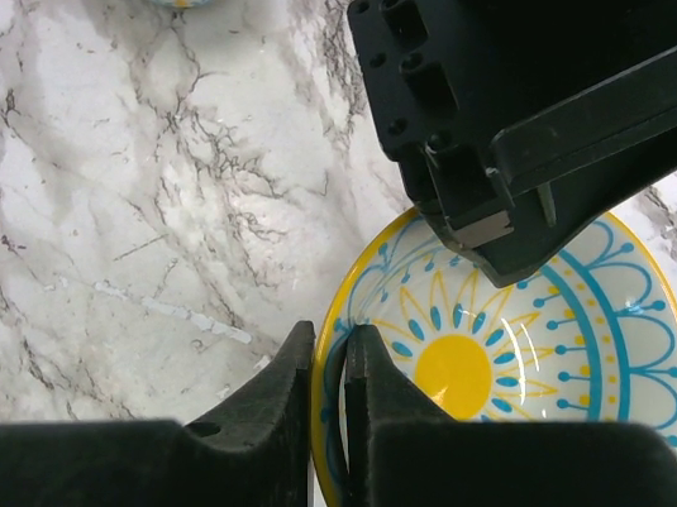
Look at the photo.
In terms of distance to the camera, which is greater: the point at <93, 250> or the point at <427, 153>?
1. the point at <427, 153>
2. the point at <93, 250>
2.
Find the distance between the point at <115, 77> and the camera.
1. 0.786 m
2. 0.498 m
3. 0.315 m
3.
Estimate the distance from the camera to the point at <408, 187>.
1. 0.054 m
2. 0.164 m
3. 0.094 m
3.
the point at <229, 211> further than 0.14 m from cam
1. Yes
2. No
1.
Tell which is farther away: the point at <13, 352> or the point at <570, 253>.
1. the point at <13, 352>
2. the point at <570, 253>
1.
